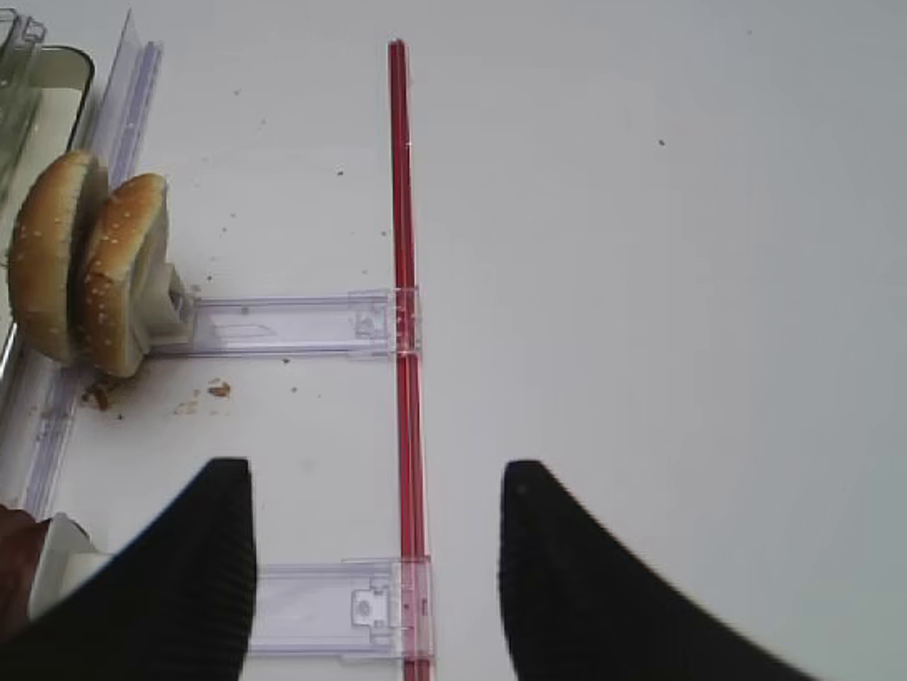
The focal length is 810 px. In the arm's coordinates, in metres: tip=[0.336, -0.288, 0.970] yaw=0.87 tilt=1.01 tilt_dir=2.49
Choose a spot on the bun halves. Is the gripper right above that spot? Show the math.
Bun halves: at (90, 268)
Where the gripper would land: below the picture
Offset right in the picture ≈ -0.119 m
Offset up in the picture ≈ 0.151 m
Picture right, in the arm's axes = (cos(yaw), sin(yaw)) = (cos(0.87), sin(0.87)) = (0.645, 0.764)
Picture up, in the arm's axes = (-sin(yaw), cos(yaw)) = (-0.764, 0.645)
Move = offset right * picture right + offset up * picture up = -0.119 * (0.645, 0.764) + 0.151 * (-0.764, 0.645) = (-0.192, 0.006) m
Target = tip + move = (0.336, -0.288) + (-0.192, 0.006) = (0.144, -0.282) m
Length of the move = sqrt((-0.192)^2 + 0.006^2) = 0.192 m
Lined up (within 0.02 m)? 0.192 >= 0.02, so no
